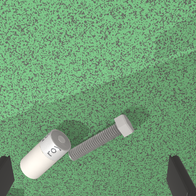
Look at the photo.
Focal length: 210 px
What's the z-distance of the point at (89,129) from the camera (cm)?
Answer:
27.5 centimeters
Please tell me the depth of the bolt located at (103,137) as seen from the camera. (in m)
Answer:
0.257 meters
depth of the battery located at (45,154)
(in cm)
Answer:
25.2 centimeters
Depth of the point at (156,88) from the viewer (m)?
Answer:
0.253 meters
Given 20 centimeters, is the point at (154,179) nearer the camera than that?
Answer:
no
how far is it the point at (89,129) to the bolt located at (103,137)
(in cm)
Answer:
2.6 centimeters
